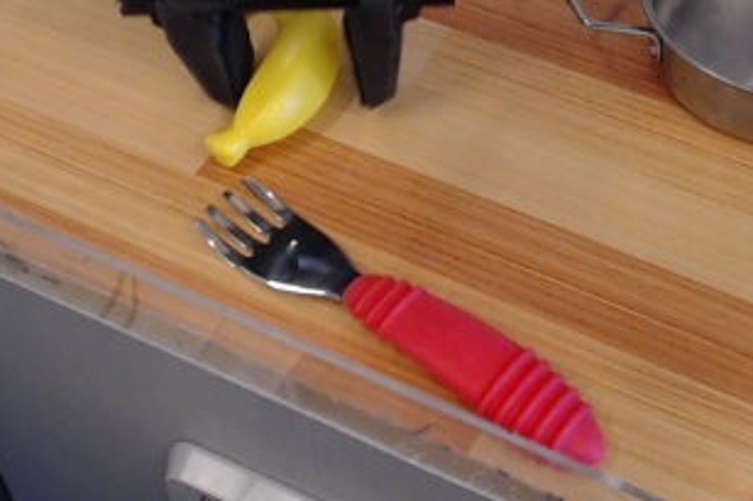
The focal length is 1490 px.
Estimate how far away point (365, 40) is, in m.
0.44
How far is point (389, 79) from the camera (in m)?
0.45
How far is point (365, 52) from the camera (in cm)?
44.1
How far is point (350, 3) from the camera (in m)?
0.43
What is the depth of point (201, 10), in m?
0.43
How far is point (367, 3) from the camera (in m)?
0.42
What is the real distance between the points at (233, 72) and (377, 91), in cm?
4.5
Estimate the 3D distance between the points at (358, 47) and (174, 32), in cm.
5.4
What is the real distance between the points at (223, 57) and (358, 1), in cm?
5.1
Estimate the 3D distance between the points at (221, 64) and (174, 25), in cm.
2.1
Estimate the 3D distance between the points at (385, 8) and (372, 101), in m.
0.05
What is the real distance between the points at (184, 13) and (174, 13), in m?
0.003
